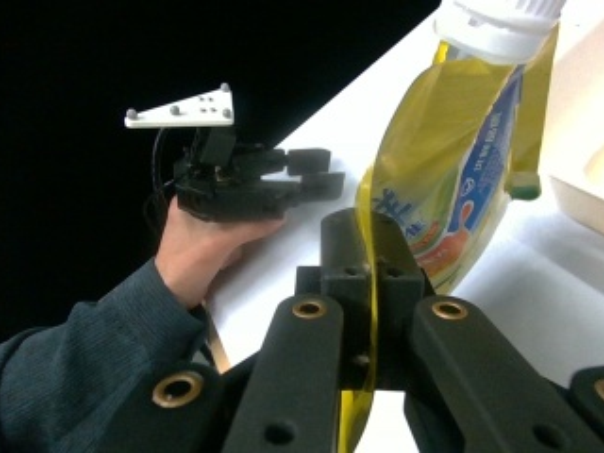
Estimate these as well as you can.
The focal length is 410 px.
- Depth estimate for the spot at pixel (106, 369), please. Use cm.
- 34.3 centimeters.
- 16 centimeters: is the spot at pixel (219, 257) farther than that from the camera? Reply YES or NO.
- YES.
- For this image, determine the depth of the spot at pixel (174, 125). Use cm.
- 28.0 centimeters.
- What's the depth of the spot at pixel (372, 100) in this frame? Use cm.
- 44.9 centimeters.
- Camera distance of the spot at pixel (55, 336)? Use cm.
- 34.8 centimeters.
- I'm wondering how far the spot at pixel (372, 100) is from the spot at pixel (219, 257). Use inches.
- 9.6 inches.
